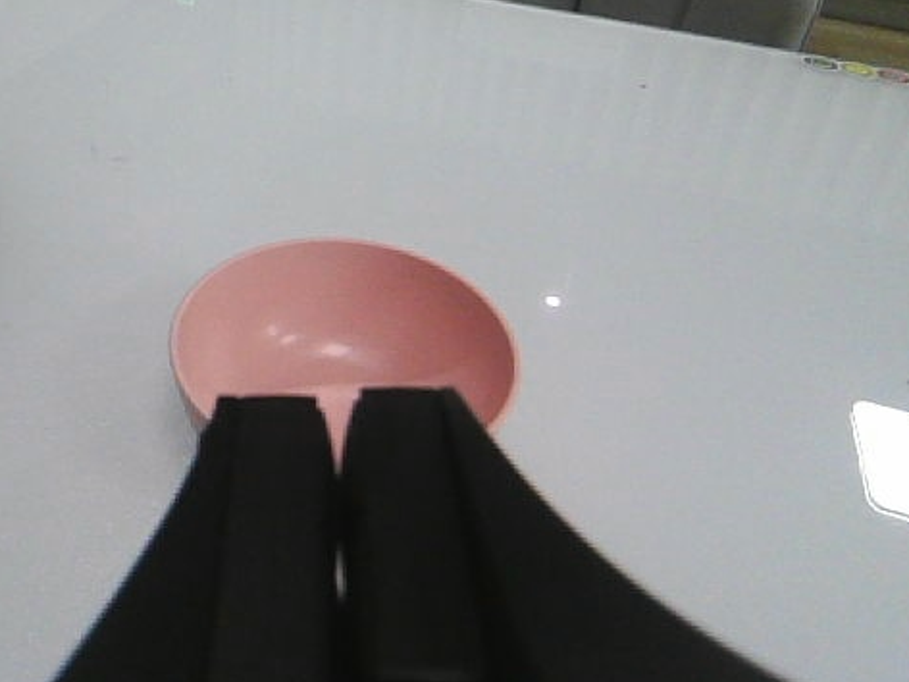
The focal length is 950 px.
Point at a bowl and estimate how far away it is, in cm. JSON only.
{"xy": [318, 318], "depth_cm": 42.7}
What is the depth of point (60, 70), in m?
0.681
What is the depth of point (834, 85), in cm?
74.8
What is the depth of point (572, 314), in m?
0.488
